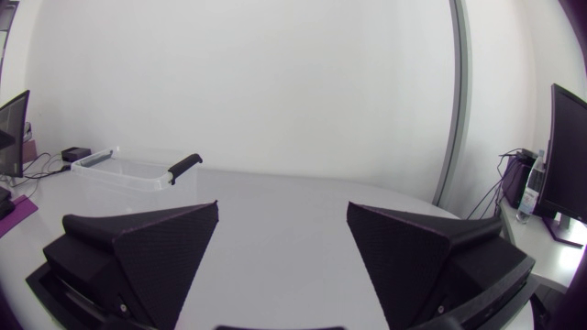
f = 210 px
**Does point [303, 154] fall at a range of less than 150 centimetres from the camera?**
yes

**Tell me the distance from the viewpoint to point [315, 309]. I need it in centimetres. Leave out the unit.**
25.5

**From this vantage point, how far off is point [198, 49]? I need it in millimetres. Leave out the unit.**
695

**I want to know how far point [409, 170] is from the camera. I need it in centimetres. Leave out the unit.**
79.9

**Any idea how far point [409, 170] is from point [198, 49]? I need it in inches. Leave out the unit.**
39.8

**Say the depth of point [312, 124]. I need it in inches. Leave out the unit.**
30.0

